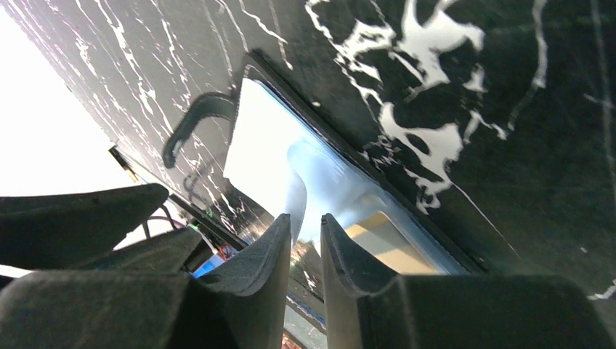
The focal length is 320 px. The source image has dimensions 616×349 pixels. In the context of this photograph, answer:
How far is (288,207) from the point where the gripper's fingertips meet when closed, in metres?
0.039

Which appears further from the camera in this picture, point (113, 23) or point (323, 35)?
point (113, 23)

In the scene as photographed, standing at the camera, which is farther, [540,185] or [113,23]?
[113,23]

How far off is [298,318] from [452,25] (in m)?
0.498

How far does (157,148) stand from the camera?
365mm

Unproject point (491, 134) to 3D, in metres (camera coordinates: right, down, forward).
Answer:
(0.049, -0.012, 0.084)

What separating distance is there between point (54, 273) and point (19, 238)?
167 mm

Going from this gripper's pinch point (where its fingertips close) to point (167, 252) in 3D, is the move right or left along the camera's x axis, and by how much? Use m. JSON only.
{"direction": "left", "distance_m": 0.066}

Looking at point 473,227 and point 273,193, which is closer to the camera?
point 473,227

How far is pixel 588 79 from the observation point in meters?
0.063

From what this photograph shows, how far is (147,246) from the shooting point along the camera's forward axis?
154mm

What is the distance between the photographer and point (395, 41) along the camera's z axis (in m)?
0.085

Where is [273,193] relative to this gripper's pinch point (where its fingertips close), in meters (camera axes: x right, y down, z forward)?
(-0.013, -0.008, 0.040)

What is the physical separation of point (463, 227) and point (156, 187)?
172mm

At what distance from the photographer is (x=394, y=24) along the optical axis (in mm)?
82

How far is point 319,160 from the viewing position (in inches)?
5.50

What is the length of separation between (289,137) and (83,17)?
0.707 feet

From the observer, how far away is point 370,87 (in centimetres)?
10.1

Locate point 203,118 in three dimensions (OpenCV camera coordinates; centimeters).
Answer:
(-7.0, -3.9, 20.7)

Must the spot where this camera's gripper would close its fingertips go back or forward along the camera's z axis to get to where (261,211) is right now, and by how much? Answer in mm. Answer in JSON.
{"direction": "forward", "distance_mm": 115}

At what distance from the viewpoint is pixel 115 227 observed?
18.5cm

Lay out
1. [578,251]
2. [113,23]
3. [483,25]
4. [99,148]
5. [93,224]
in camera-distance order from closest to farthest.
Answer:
[483,25] < [578,251] < [93,224] < [113,23] < [99,148]

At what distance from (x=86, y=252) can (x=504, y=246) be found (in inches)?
8.29

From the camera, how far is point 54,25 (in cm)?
30.9

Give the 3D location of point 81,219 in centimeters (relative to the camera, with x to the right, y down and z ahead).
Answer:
(-12.3, 2.2, 16.9)

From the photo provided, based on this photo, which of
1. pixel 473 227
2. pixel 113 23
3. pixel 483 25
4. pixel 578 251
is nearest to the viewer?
pixel 483 25

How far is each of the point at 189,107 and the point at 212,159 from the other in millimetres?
56
